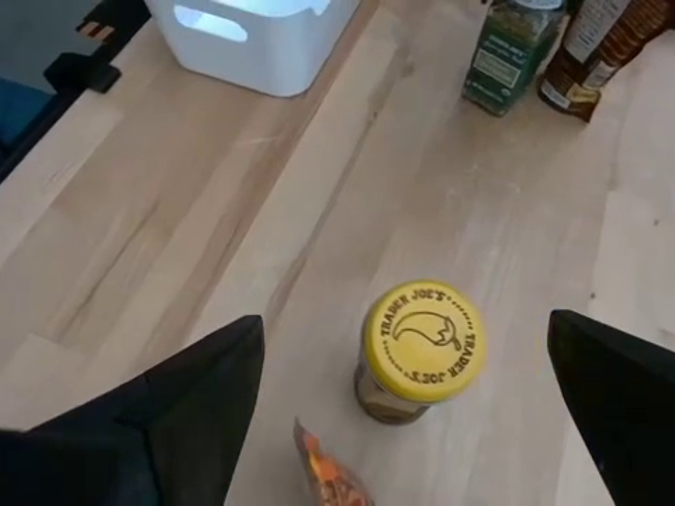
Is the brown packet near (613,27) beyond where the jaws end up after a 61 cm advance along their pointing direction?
nope
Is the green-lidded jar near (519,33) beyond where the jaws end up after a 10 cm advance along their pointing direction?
yep
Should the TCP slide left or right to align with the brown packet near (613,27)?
right
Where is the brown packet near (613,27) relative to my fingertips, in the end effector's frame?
16.4 cm right; 9.3 cm up; 24.8 cm forward
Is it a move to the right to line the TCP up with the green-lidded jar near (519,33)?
yep
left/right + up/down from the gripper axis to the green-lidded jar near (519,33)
9.7 cm right; 8.9 cm up
